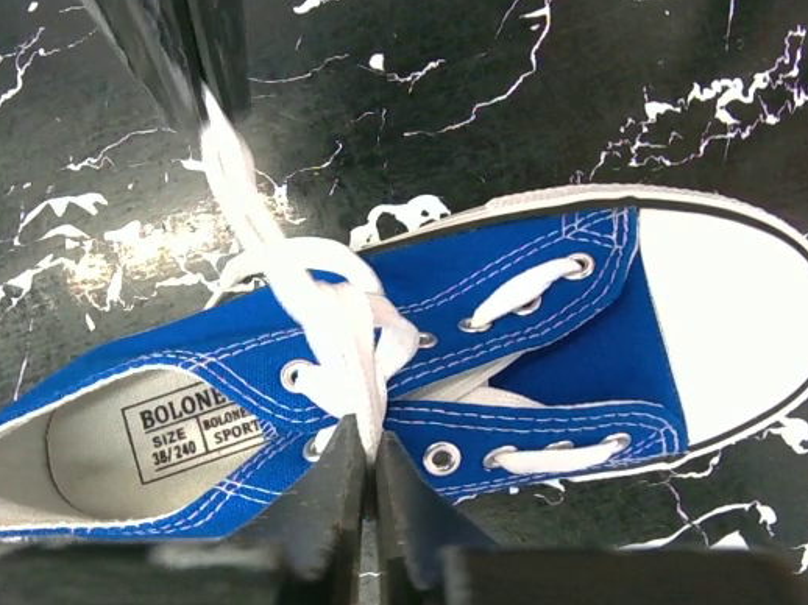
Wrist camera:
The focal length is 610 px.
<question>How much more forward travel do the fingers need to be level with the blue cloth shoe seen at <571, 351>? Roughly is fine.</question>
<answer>Close to 3 cm.</answer>
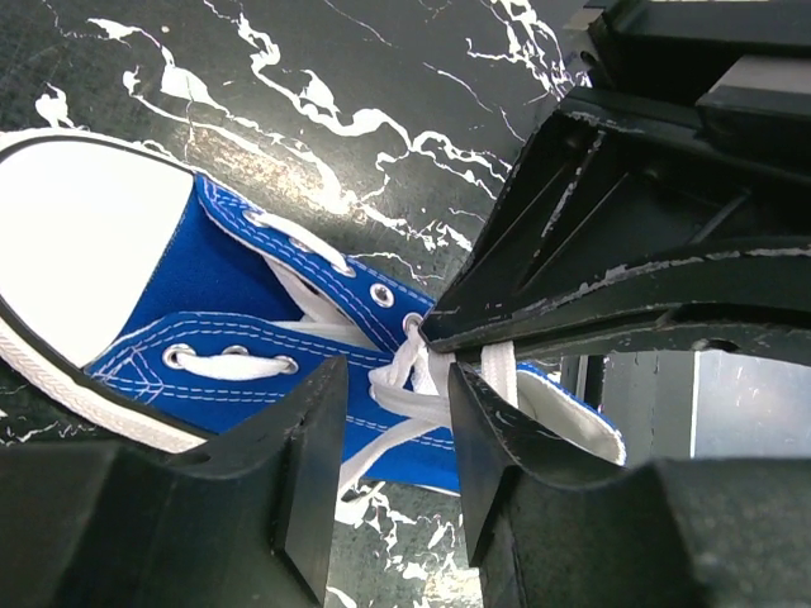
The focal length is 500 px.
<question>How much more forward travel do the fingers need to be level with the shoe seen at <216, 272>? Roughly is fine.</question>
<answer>Close to 3 cm.</answer>
